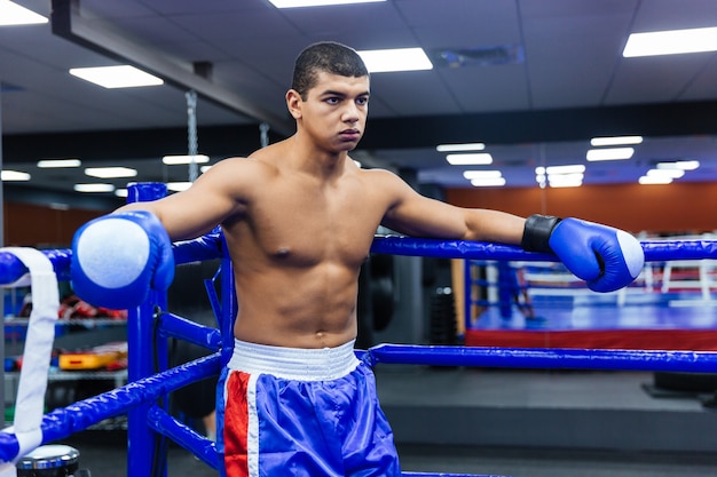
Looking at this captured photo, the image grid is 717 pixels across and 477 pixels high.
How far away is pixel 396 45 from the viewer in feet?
15.1

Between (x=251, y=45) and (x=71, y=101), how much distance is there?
2.18 metres

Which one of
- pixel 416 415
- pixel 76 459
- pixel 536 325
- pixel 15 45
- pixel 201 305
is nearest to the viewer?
pixel 76 459

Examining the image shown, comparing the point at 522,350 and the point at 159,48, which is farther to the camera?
the point at 159,48

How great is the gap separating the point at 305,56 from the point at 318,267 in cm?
35

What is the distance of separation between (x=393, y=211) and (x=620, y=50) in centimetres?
380

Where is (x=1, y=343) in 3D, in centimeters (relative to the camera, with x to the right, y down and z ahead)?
(-88, 26, 195)

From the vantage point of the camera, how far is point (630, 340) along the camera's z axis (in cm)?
649

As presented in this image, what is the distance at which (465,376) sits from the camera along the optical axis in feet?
22.8

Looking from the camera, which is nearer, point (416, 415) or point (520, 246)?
point (520, 246)

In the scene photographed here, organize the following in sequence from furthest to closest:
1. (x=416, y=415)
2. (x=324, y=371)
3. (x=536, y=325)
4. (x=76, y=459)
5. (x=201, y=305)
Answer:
1. (x=536, y=325)
2. (x=416, y=415)
3. (x=201, y=305)
4. (x=76, y=459)
5. (x=324, y=371)

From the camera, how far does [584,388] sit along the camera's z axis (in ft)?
20.2

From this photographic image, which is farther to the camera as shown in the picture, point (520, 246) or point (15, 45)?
point (15, 45)

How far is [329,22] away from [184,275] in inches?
83.2

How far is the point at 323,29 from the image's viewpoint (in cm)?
429

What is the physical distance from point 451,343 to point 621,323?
72.8 inches

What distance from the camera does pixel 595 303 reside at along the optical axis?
714 cm

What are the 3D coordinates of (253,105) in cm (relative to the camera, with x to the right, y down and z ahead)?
(-79, -100, 594)

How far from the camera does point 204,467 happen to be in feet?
15.3

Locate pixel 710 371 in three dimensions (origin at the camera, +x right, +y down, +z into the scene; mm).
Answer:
(581, 219, 1298)

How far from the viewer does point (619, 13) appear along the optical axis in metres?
4.02

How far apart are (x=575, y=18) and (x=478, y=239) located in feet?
9.88

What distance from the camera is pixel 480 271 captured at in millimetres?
7762
